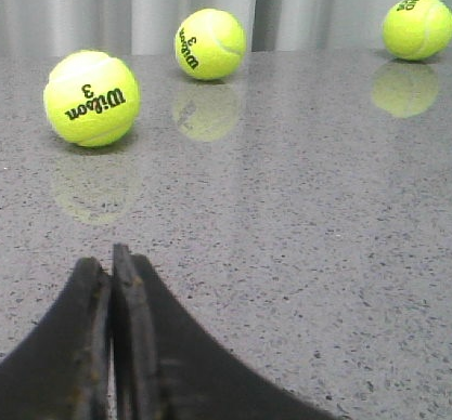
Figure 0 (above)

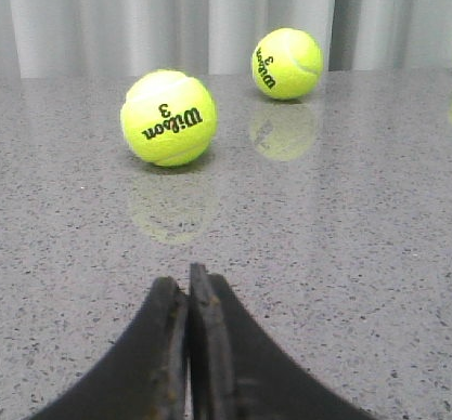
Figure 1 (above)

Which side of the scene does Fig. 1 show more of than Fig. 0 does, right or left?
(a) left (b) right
(a)
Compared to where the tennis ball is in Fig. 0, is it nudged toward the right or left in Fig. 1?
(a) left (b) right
(b)
